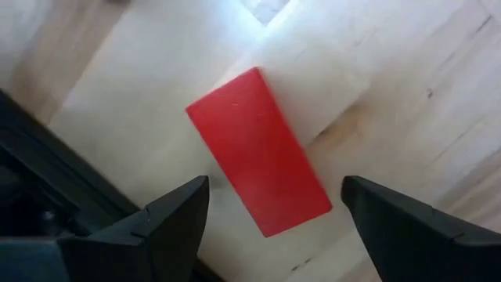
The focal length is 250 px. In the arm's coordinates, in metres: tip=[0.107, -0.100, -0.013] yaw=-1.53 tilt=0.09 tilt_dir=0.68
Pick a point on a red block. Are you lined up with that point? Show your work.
Red block: at (258, 150)
Where the gripper would land: (276, 187)
Error right in the picture ≈ -0.007 m
Error up in the picture ≈ 0.021 m
Picture right, in the arm's axes = (cos(yaw), sin(yaw)) = (cos(-1.53), sin(-1.53)) = (0.041, -0.999)
Picture up, in the arm's axes = (-sin(yaw), cos(yaw)) = (0.999, 0.041)
Move = error right × picture right + error up × picture up = -0.007 × (0.041, -0.999) + 0.021 × (0.999, 0.041) = (0.021, 0.008) m
Target = tip + move = (0.107, -0.100) + (0.021, 0.008) = (0.128, -0.092) m
Length of the move = √(0.021² + 0.008²) = 0.022 m
Lined up (within 0.02 m)? 0.022 ≥ 0.02, so no
